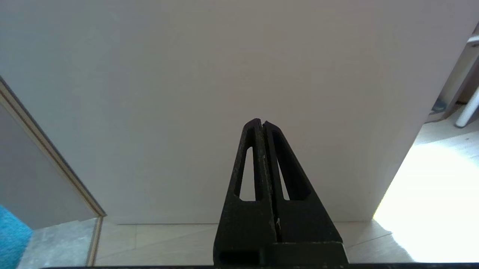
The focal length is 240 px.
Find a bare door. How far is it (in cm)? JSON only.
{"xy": [240, 74], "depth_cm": 48.3}
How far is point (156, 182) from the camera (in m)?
0.714
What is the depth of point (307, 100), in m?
0.520
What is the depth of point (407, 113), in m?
0.541
